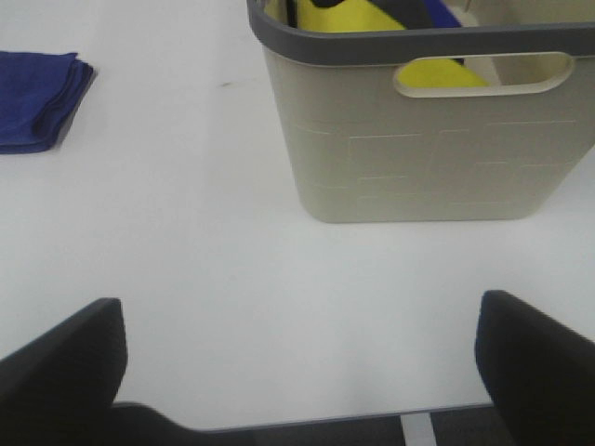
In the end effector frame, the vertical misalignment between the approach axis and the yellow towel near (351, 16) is 8.3cm up.
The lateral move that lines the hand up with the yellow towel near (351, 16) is 5.7cm to the right.
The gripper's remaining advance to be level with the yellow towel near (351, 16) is 35.8cm.
